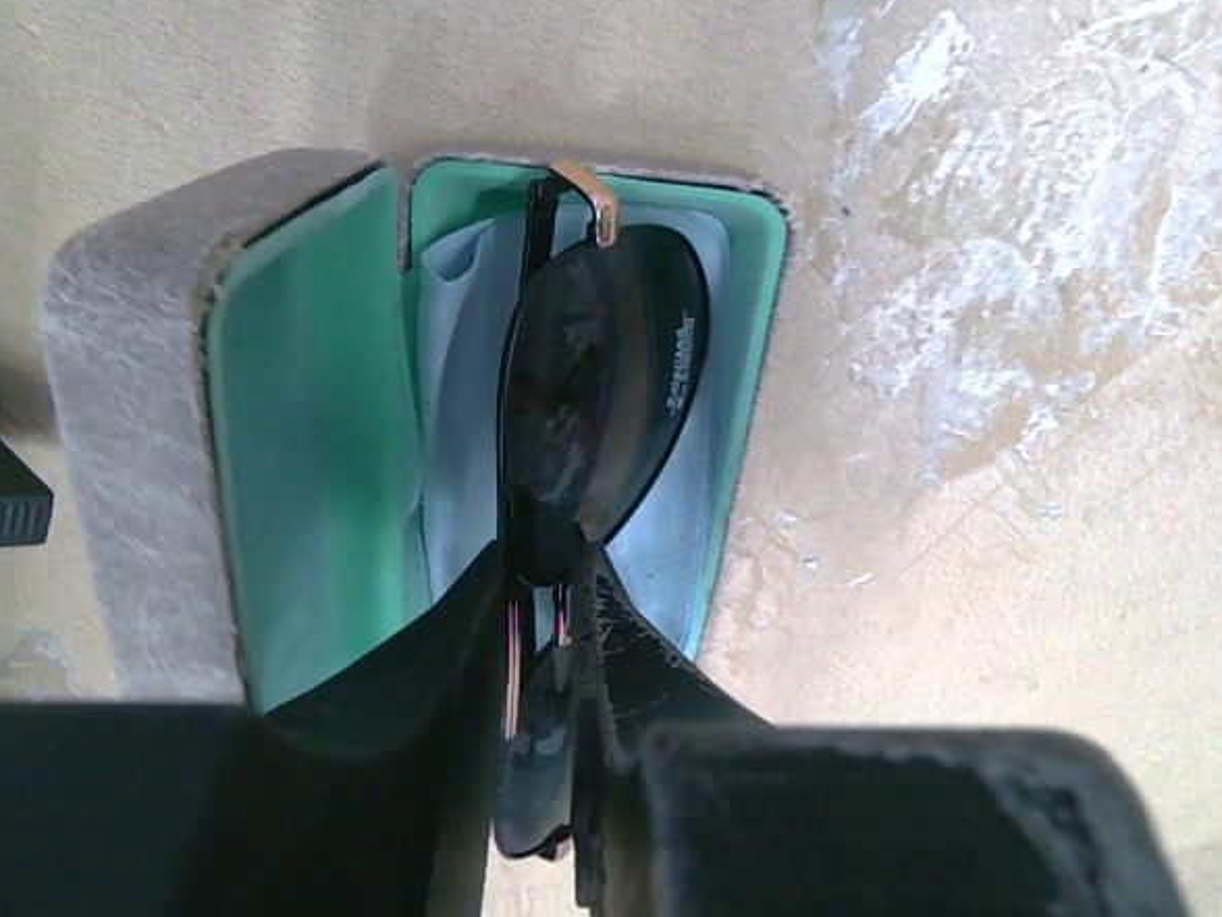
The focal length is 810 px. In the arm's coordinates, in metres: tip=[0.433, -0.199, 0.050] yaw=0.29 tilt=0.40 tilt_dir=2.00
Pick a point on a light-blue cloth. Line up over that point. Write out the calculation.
Light-blue cloth: pixel (470, 267)
Where the gripper would land: (545, 561)
Offset right in the picture ≈ -0.014 m
Offset up in the picture ≈ 0.051 m
Picture right, in the arm's axes = (cos(yaw), sin(yaw)) = (cos(0.29), sin(0.29)) = (0.958, 0.286)
Picture up, in the arm's axes = (-sin(yaw), cos(yaw)) = (-0.286, 0.958)
Move = offset right × picture right + offset up × picture up = -0.014 × (0.958, 0.286) + 0.051 × (-0.286, 0.958) = (-0.028, 0.045) m
Target = tip + move = (0.433, -0.199) + (-0.028, 0.045) = (0.405, -0.154) m
Length of the move = √((-0.028)² + 0.045²) = 0.053 m
Already lined up (within 0.02 m)? 0.053 ≥ 0.02, so no
